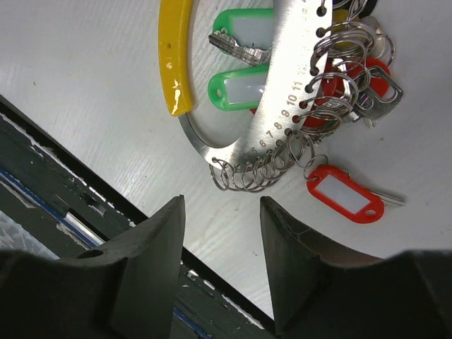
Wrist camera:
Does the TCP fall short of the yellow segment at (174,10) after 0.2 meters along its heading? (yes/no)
no
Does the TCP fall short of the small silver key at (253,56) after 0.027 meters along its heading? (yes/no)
yes
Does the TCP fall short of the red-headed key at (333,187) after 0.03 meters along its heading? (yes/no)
no
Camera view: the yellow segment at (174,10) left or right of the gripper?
left
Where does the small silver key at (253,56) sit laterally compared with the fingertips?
0.017 meters right
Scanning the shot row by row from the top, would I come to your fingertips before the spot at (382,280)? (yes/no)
yes
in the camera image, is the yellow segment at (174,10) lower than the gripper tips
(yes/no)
no
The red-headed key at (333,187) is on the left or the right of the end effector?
right
